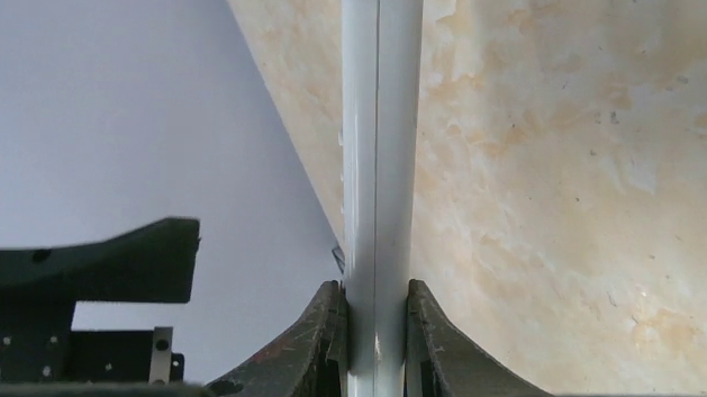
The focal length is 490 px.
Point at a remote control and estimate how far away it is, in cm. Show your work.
Position in the image: (377, 149)
Edges: (343, 193), (412, 193)
Apparent span = 412 - 343 = 69 px
Physical span: about 1.6 cm
Depth = focal length * physical span / apparent span = 490 * 1.6 / 69 = 11.4 cm
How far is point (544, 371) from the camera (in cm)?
30.6
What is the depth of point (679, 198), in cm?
15.3
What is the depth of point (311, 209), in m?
0.754
